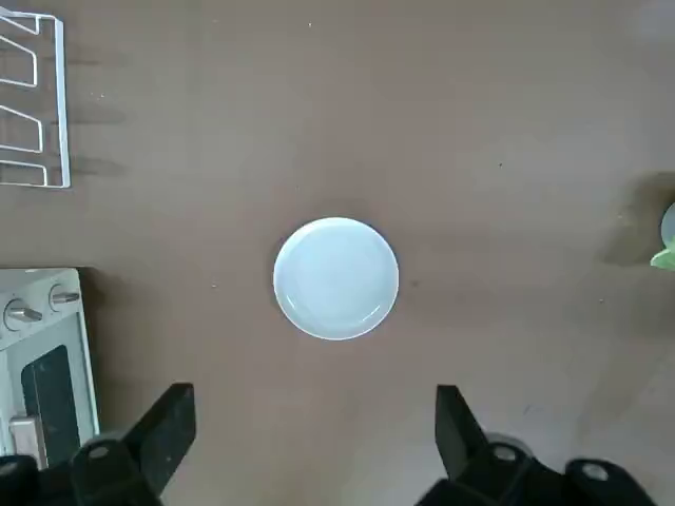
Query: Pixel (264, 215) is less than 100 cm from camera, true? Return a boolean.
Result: True
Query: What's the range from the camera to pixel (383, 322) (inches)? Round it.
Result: ~25 in.
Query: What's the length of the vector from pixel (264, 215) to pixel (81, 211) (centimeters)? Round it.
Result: ~27 cm.
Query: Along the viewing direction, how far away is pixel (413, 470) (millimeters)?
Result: ~684 mm.
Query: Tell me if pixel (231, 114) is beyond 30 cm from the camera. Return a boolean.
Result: True
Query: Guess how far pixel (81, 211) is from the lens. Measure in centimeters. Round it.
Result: ~60 cm.
